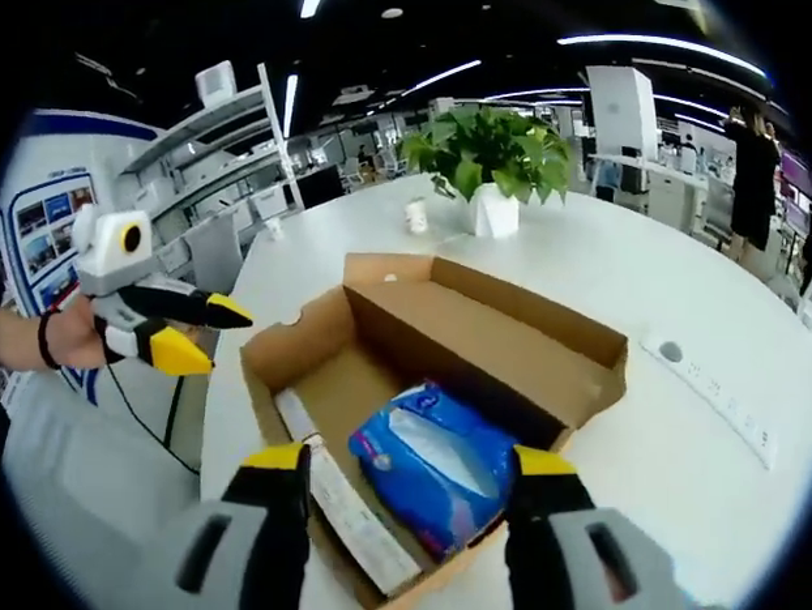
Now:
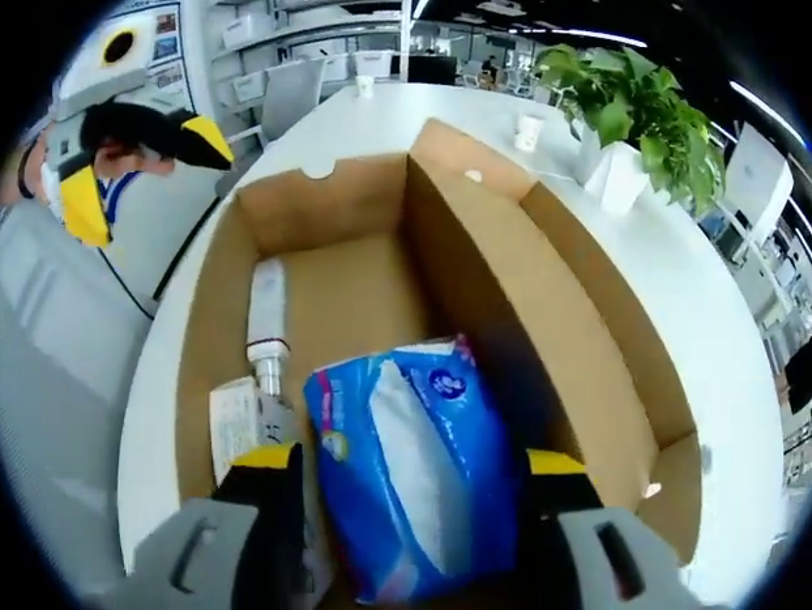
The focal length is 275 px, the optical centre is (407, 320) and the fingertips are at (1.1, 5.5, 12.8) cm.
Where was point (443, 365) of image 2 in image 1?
[421, 395]
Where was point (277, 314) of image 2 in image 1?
[306, 418]
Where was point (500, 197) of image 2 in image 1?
[414, 283]
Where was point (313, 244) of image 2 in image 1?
[306, 371]
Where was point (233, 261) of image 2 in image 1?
[263, 399]
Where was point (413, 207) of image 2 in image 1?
[362, 317]
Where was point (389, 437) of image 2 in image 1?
[411, 441]
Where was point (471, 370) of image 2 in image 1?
[438, 389]
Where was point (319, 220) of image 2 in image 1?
[304, 353]
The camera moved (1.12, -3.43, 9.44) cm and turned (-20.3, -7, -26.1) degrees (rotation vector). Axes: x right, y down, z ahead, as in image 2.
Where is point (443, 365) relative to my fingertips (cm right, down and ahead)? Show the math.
Same point in image 1: (421, 395)
Lens distortion: small
Without the rotation = (421, 395) rotated by (20.3, 7, 26.1) degrees = (441, 305)
Disparity in y = 305 - 365 = -60 px
Pixels from centre = 305 - 320 = -15 px
Depth = (focal length · move down - pixels from centre · move ahead) / disparity = (275 · (-3.43) - (-15) · 9.44) / (-60) = (-943.25 - (-141.6)) / (-60) = -801.65 / (-60) = 13.4 cm
Right of the camera = (x - centre x) · depth / focal length = (443 - 407) · 13.4 / 275 = 1.8 cm
Down from the camera = (y - centre y) · depth / focal length = (365 - 320) · 13.4 / 275 = 2.2 cm
From the fingertips = (right, down, depth) - fingertips = (1.8, 2.2, 13.4) - (1.1, 5.5, 12.8) = (0.7, -3.3, 0.6) cm
Between the fingers? no
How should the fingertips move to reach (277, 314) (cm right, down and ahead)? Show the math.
Same point in image 1: (306, 418)
Lens distortion: too large to triangulate
Depth ≈ 18.2 cm
Right of the camera ≈ -9.4 cm
Down from the camera ≈ -0.4 cm
From the fingertips = (right, down, depth) - fingertips = (-9.4, -0.4, 18.2) - (1.1, 5.5, 12.8) = (-10.5, -5.9, 5.4) cm
Between the fingers? no
